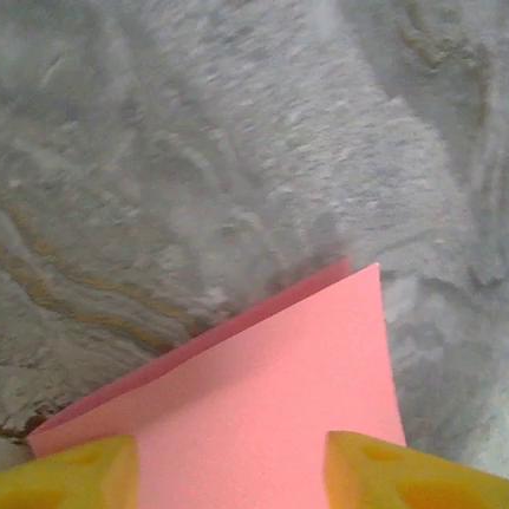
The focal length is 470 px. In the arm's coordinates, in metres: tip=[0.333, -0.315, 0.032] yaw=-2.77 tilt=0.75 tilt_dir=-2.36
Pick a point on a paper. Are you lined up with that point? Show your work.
Paper: at (252, 390)
Going straight down, the gripper lands at: (180, 427)
Error right in the image ≈ 0.023 m
Error up in the image ≈ 0.003 m
Image right, in the arm's axes = (cos(yaw), sin(yaw)) = (cos(-2.77), sin(-2.77)) = (-0.932, -0.363)
Image up, in the arm's axes = (-sin(yaw), cos(yaw)) = (0.363, -0.932)
Move = error right × image right + error up × image up = 0.023 × (-0.932, -0.363) + 0.003 × (0.363, -0.932) = (-0.020, -0.011) m
New position = tip + move = (0.333, -0.315) + (-0.020, -0.011) = (0.313, -0.326) m
Length of the move = √((-0.020)² + (-0.011)²) = 0.023 m
Lined up (within 0.02 m)? 0.023 ≥ 0.02, so no
